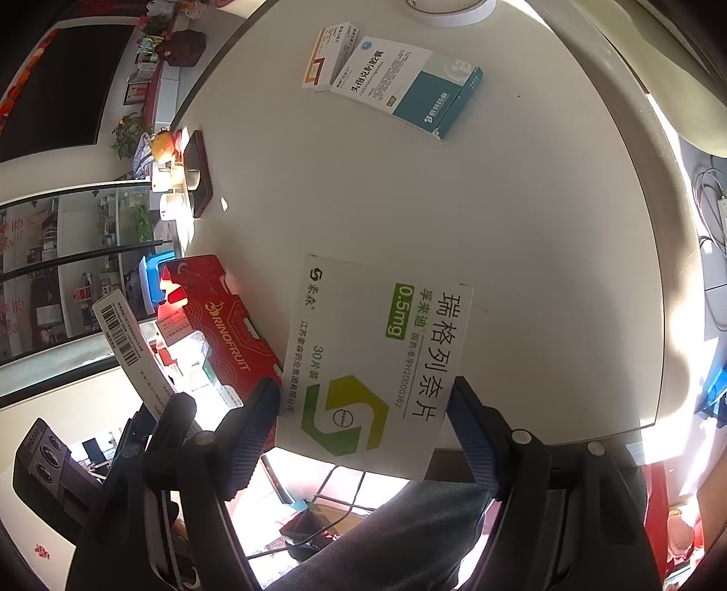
What depth would a depth sensor at the camera report for pixel (296,203)? No need to be exact.
27 cm
Camera distance of pixel (486,158)? No need to be exact.
18 cm
In this image, is pixel (593,333) over 24 cm away from the camera?
no
Where along the depth axis is pixel (544,402), counting from the camera? No need to be exact.
19 cm
